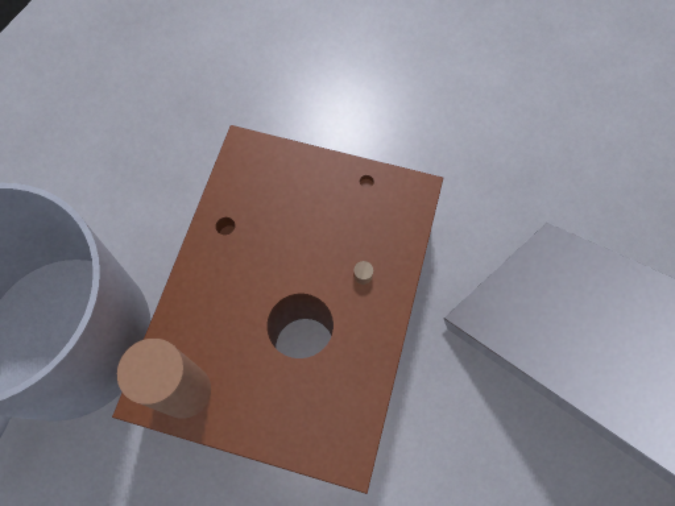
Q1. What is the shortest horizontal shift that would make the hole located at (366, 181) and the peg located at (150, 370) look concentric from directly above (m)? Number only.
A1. 0.121

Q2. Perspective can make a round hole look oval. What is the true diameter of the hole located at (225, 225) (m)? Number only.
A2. 0.009

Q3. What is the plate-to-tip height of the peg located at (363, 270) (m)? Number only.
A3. 0.007

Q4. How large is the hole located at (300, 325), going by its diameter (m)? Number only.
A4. 0.028

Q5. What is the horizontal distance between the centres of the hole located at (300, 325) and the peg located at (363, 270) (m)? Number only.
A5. 0.035

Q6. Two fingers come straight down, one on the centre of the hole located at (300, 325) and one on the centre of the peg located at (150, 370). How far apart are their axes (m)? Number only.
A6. 0.053

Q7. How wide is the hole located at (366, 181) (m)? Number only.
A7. 0.007

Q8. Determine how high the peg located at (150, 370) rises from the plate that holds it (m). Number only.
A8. 0.048

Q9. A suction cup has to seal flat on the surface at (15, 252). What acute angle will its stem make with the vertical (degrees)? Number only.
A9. 88

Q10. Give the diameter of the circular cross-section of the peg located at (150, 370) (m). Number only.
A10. 0.021

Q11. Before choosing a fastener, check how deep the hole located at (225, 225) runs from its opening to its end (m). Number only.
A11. 0.010

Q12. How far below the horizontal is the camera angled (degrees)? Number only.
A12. 69

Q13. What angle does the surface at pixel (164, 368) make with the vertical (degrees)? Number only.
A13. 90

